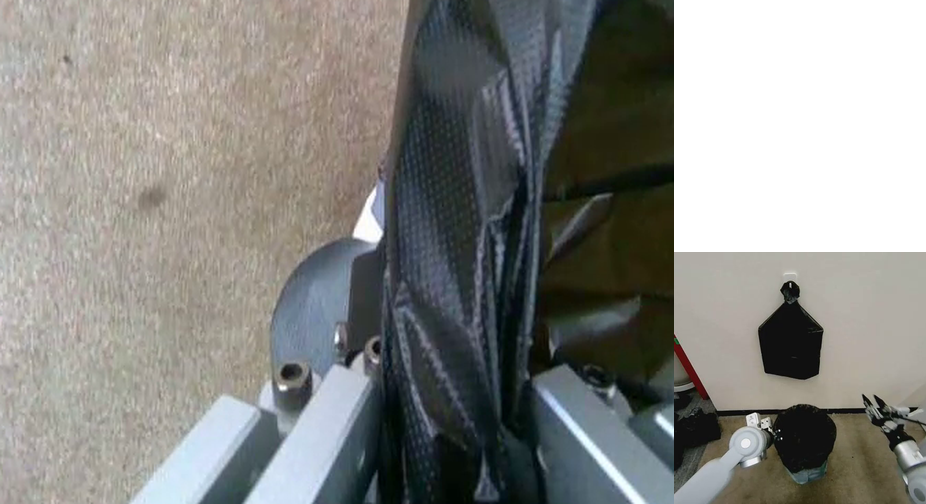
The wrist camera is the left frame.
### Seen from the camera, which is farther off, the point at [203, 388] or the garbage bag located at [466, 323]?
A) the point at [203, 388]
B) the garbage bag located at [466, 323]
A)

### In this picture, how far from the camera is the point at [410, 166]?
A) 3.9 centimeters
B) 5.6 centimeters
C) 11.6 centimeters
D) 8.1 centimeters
D)

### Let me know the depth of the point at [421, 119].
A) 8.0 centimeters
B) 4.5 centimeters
A)

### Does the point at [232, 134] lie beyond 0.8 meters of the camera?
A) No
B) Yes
A)

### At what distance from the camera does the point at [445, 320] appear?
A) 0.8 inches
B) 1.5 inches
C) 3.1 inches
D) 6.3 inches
C)

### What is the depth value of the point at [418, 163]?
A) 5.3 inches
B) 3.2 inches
B)

